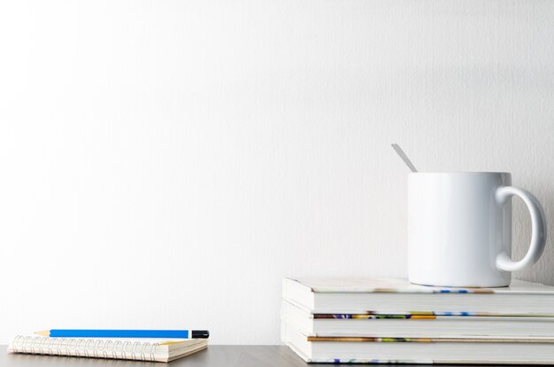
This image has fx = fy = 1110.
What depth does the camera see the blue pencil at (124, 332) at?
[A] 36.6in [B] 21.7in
A
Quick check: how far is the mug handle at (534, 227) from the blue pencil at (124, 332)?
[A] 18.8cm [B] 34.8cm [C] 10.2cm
B
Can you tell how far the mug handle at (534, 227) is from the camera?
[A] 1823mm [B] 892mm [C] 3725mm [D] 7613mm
B
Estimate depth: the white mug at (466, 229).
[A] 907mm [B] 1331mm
A
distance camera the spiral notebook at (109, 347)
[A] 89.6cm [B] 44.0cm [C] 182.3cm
A
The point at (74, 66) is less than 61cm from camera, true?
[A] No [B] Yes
A
